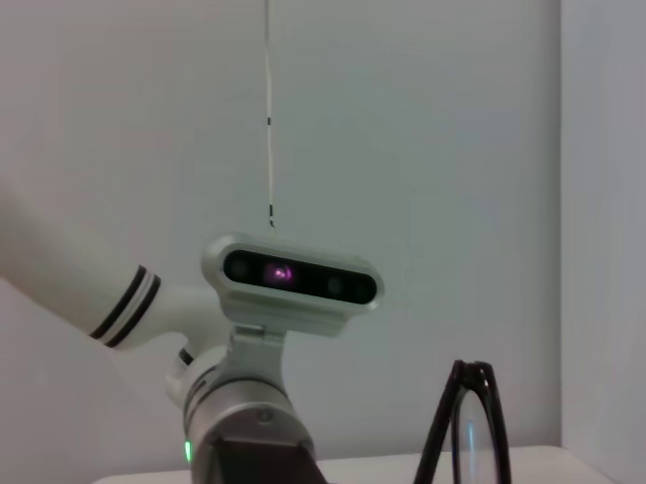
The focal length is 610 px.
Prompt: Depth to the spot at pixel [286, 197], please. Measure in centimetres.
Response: 73.2 centimetres or so.

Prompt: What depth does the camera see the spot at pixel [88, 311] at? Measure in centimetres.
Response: The spot at pixel [88, 311] sits about 35.4 centimetres away.

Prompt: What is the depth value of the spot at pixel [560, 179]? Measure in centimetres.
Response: Somewhere near 79.3 centimetres.

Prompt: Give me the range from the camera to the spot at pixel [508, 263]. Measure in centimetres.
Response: Looks like 79.9 centimetres.

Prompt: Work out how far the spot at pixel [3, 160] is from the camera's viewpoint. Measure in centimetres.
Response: The spot at pixel [3, 160] sits about 67.0 centimetres away.

